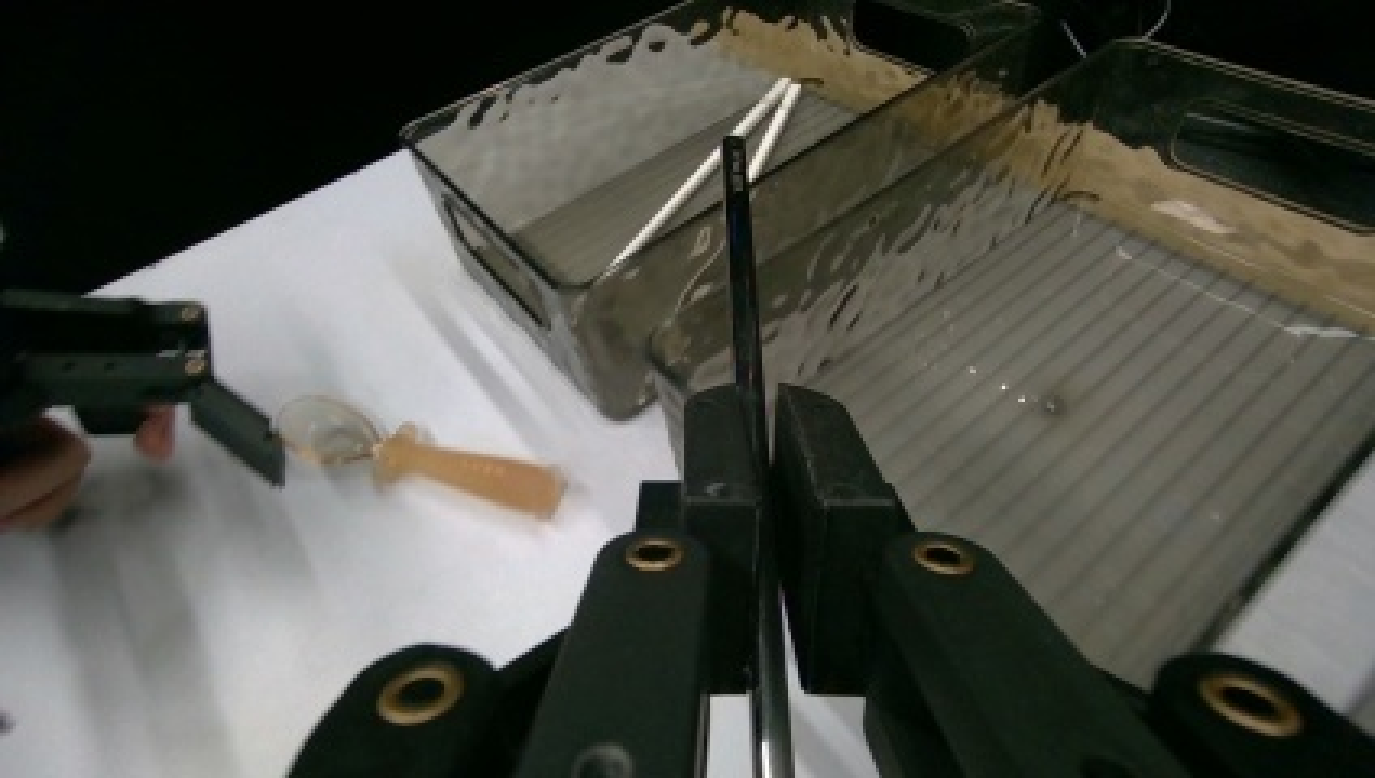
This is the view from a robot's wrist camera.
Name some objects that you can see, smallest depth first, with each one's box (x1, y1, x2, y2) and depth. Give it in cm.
clear plastic bin: [652, 42, 1375, 684], 28.7 cm
clear plastic bin: [402, 0, 1038, 418], 37.7 cm

